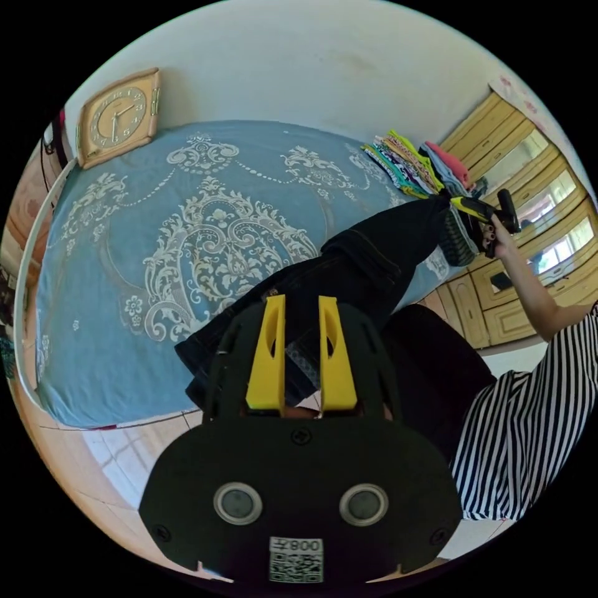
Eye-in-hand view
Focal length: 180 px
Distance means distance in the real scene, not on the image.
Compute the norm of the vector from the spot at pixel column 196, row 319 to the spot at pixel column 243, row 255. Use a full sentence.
As the crow flies, the spot at pixel column 196, row 319 to the spot at pixel column 243, row 255 is 0.140 m.
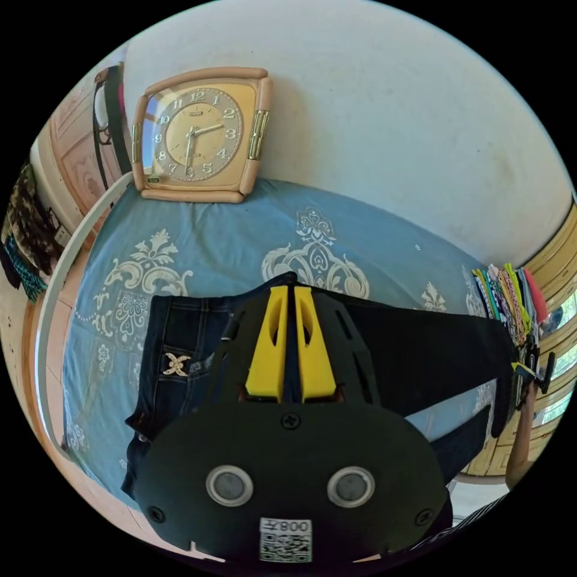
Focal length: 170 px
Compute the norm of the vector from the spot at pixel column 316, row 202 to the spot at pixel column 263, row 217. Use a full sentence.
As the crow flies, the spot at pixel column 316, row 202 to the spot at pixel column 263, row 217 is 0.158 m.
